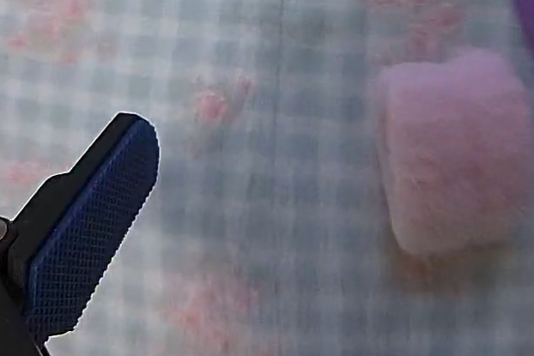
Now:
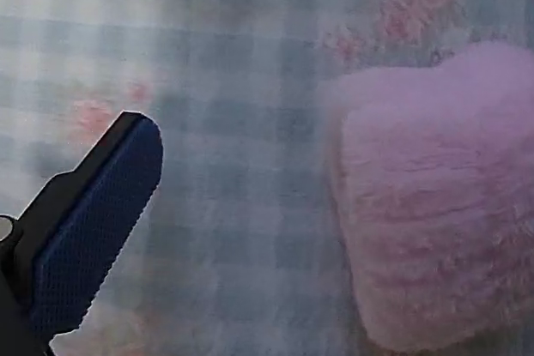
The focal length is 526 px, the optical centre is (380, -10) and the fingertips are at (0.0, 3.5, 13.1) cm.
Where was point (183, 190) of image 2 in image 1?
[274, 152]
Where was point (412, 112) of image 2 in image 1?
[429, 93]
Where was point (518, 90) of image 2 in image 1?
[504, 89]
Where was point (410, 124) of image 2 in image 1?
[431, 108]
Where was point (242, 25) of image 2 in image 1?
[317, 43]
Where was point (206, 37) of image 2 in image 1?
[293, 51]
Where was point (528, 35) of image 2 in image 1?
[510, 52]
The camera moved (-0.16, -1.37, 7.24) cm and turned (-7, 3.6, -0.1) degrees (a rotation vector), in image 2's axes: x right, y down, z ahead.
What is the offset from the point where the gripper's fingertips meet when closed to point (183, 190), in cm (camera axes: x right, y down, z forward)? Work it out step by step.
Match in image 1: (274, 152)
Lens distortion: too large to triangulate
Depth by eye ≈ 12.3 cm
Right of the camera ≈ -5.1 cm
Down from the camera ≈ 5.2 cm
From the fingertips = (right, down, depth) − fingertips = (-5.1, 5.2, 12.3) − (0.0, 3.5, 13.1) = (-5.1, 1.7, -0.8) cm
Between the fingers? no
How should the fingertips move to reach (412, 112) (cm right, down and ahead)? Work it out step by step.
Match in image 1: (429, 93)
Lens distortion: small
With the camera's turn undone = (429, 93) rotated by (7, -3.6, 0.1) degrees = (395, 27)
Parallax in y = 27 − 112 = -85 px
Pixels from centre = 27 − (-10) = 37 px
Depth = (focal length × move down − pixels from centre × move ahead) / parallax = (526 × (-1.37) − 37 × 7.24) / (-85) = (-720.62 − 267.88) / (-85) = -988.5 / (-85) = 11.6 cm
Right of the camera = (x − centre x) × depth / focal length = (412 − 380) × 11.6 / 526 = 0.7 cm
Down from the camera = (y − centre y) × depth / focal length = (112 − (-10)) × 11.6 / 526 = 2.7 cm
From the fingertips = (right, down, depth) − fingertips = (0.7, 2.7, 11.6) − (0.0, 3.5, 13.1) = (0.7, -0.8, -1.5) cm
Between the fingers? maybe
